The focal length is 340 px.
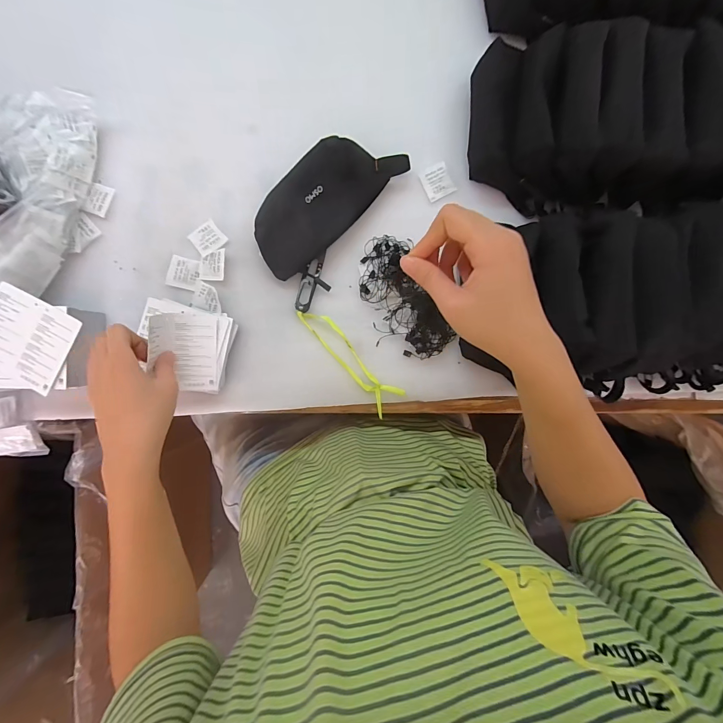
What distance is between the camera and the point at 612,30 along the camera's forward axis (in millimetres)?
395

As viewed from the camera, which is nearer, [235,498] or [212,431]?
[235,498]

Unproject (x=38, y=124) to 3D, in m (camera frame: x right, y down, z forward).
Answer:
(-0.386, -0.284, 0.396)

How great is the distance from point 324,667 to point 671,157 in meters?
0.598

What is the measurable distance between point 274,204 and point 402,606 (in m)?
0.410

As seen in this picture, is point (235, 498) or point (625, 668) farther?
point (235, 498)

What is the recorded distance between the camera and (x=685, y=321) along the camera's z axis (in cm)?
36.5

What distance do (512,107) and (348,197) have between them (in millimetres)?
222

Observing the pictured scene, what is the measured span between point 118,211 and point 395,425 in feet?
1.519

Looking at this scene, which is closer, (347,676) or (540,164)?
(347,676)

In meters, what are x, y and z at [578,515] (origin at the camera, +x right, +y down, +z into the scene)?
(0.197, 0.141, 0.311)

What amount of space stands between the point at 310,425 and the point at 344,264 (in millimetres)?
244

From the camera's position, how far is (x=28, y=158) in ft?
1.290

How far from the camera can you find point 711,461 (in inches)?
25.66

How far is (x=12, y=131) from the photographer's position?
0.394 m

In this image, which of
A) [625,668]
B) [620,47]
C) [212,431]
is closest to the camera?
[625,668]

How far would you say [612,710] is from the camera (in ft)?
0.544

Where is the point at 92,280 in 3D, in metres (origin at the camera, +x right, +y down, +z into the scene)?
(-0.339, -0.102, 0.417)

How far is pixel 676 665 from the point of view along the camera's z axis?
0.184 m

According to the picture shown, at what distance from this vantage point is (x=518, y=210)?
465mm

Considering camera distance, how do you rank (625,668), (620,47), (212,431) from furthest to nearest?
(212,431) > (620,47) > (625,668)

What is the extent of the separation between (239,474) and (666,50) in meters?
0.745

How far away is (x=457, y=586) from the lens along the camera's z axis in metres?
0.239
